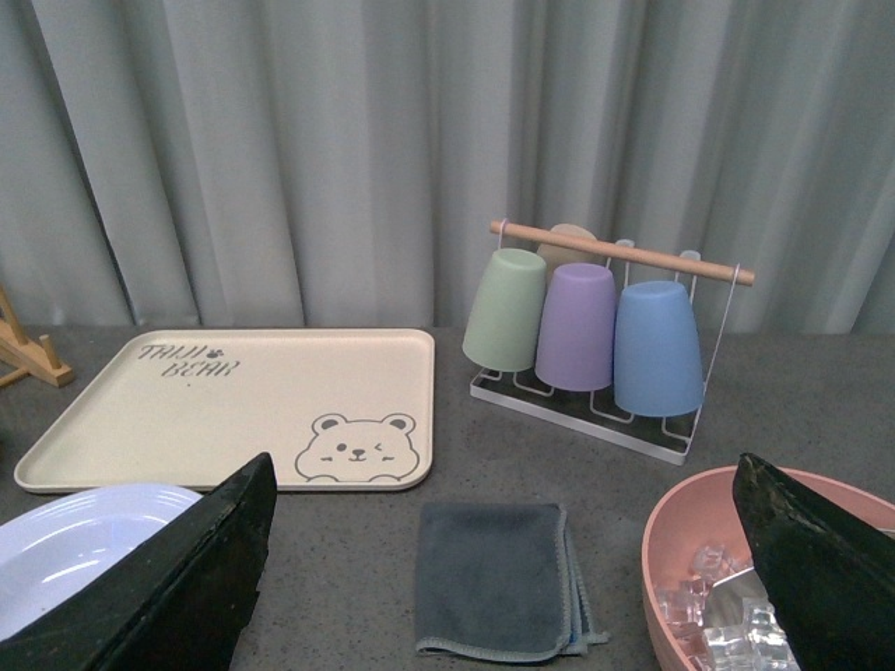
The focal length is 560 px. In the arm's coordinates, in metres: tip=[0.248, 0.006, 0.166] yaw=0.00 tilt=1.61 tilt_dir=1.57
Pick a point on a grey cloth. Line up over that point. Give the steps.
Grey cloth: at (497, 579)
Going straight down, the gripper lands: below the picture
Error right in the picture ≈ 0.022 m
Error up in the picture ≈ 0.198 m
Picture right, in the arm's axes = (cos(yaw), sin(yaw)) = (cos(0.00), sin(0.00)) = (1.000, 0.000)
Picture up, in the arm's axes = (-sin(yaw), cos(yaw)) = (0.000, 1.000)
Move = error right · picture right + error up · picture up = 0.022 · (1.000, 0.000) + 0.198 · (0.000, 1.000) = (0.022, 0.198) m
Target = tip + move = (0.248, 0.006) + (0.022, 0.198) = (0.270, 0.204) m
Distance to move = √(0.022² + 0.198²) = 0.199 m
Lined up before moving (within 0.02 m)? 0.199 ≥ 0.02, so no
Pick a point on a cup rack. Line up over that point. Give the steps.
Cup rack: at (643, 256)
Going straight down, the gripper lands: below the picture
Error right in the picture ≈ 0.165 m
Error up in the picture ≈ 0.404 m
Picture right, in the arm's axes = (cos(yaw), sin(yaw)) = (cos(0.00), sin(0.00)) = (1.000, 0.000)
Picture up, in the arm's axes = (-sin(yaw), cos(yaw)) = (0.000, 1.000)
Move = error right · picture right + error up · picture up = 0.165 · (1.000, 0.000) + 0.404 · (0.000, 1.000) = (0.165, 0.404) m
Target = tip + move = (0.248, 0.006) + (0.165, 0.404) = (0.413, 0.410) m
Distance to move = √(0.165² + 0.404²) = 0.436 m
Lined up before moving (within 0.02 m)? 0.436 ≥ 0.02, so no
